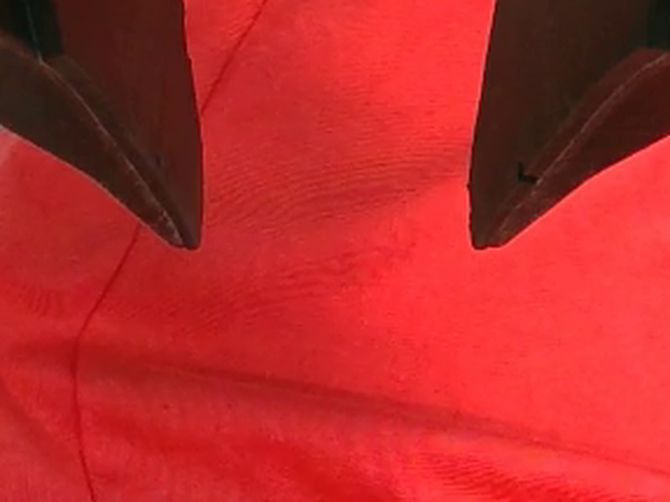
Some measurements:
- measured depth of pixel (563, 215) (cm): 24
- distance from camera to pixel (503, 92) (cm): 12
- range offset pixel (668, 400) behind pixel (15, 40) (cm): 16
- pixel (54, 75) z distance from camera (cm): 8
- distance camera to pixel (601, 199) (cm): 24
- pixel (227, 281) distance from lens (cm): 20
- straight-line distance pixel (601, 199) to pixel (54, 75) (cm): 19
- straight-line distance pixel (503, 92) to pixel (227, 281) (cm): 9
